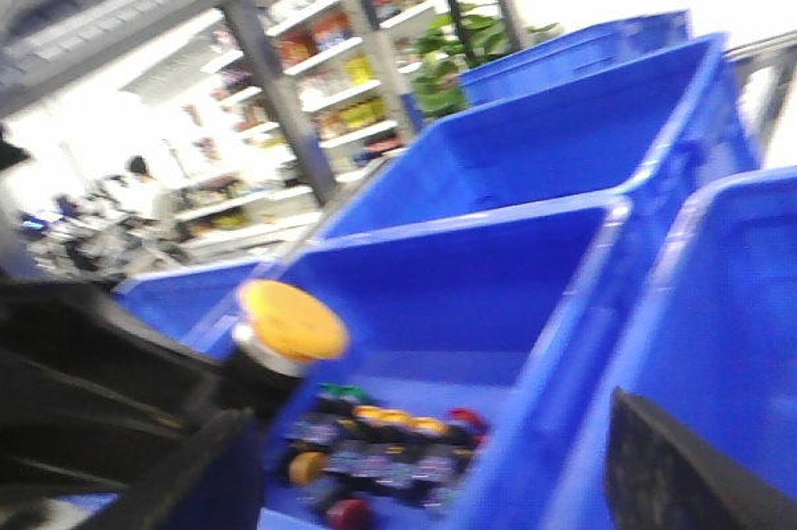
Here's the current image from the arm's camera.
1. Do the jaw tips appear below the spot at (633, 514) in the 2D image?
no
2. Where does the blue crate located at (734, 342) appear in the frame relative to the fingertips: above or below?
above
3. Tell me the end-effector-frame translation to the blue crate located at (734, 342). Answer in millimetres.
right 205mm; down 127mm; forward 297mm
